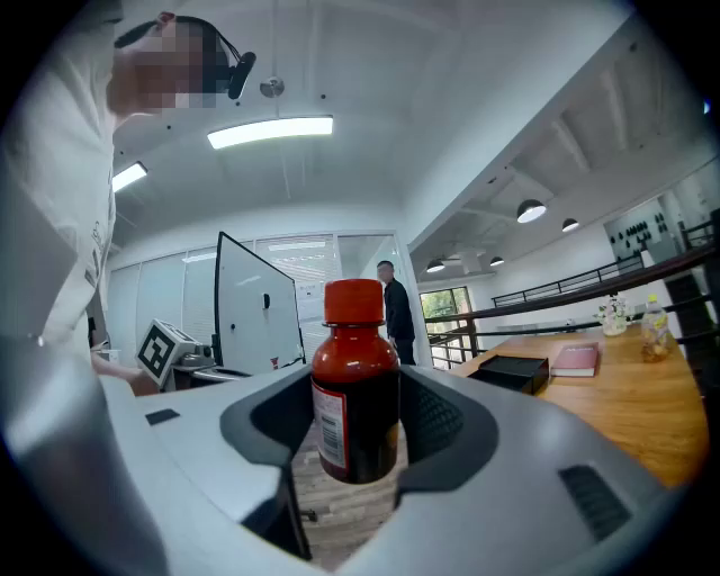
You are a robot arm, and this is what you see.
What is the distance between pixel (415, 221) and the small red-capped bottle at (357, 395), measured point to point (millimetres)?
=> 2621
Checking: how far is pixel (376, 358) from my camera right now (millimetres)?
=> 95
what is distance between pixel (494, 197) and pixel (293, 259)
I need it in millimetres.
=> 5196
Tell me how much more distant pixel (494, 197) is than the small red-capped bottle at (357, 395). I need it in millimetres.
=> 3589
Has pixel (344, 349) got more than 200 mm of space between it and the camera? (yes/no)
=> no
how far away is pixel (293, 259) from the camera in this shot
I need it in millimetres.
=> 2198
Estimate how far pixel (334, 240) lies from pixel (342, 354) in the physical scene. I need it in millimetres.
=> 2409
